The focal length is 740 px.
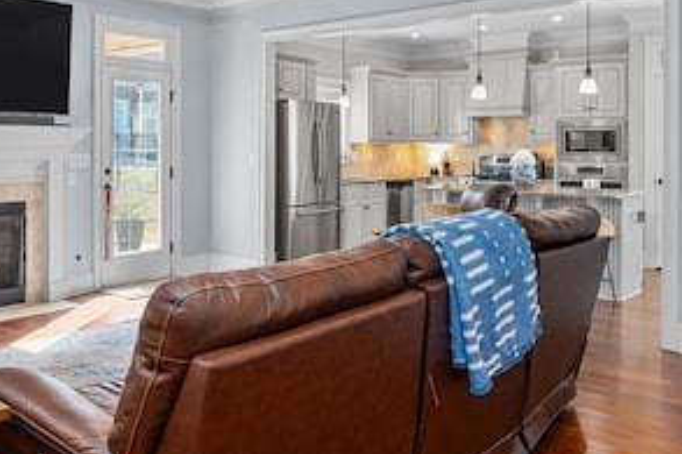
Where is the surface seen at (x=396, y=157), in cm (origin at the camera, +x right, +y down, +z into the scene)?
(71, -95, 980)

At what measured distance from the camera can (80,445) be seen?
1.74 meters

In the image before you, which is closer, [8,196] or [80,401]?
[80,401]

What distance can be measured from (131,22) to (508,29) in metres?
4.32

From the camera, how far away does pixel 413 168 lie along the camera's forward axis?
10.0 meters

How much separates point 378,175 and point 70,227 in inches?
177

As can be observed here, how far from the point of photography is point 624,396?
4024 millimetres

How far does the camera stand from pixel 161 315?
1611mm

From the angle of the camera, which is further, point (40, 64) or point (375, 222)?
point (375, 222)

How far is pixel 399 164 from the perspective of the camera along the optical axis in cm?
982

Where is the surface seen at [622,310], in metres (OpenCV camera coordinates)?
(2.13, 0.60, 6.06)

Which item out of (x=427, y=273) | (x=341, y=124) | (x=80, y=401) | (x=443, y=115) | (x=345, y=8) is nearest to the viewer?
(x=80, y=401)

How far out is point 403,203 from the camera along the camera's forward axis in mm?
9147

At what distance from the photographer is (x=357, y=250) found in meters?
2.16

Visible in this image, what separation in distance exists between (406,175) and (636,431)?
6.52 m

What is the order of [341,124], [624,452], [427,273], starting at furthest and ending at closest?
[341,124] → [624,452] → [427,273]

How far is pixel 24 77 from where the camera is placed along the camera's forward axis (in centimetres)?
542

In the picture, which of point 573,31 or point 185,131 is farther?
point 573,31

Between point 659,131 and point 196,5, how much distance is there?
198 inches

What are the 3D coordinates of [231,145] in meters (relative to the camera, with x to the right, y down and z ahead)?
(-1.07, -0.80, 7.03)

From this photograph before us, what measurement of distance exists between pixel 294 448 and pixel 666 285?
12.1 ft

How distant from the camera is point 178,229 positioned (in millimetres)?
6926

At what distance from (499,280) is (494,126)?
714cm
